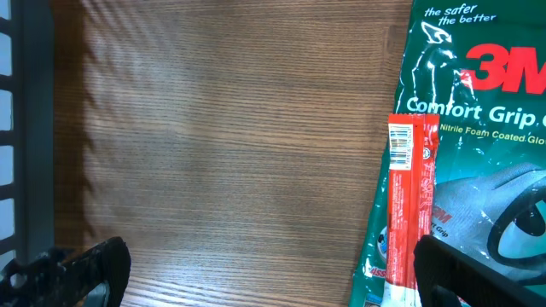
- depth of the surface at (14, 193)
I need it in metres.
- 0.195m.
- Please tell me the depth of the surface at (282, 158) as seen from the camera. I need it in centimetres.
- 21.9cm.
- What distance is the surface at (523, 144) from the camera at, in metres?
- 0.172m.
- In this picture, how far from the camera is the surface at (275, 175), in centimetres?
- 22.0cm.
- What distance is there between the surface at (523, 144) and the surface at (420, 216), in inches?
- 3.0in.
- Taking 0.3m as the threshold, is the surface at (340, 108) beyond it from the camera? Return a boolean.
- False
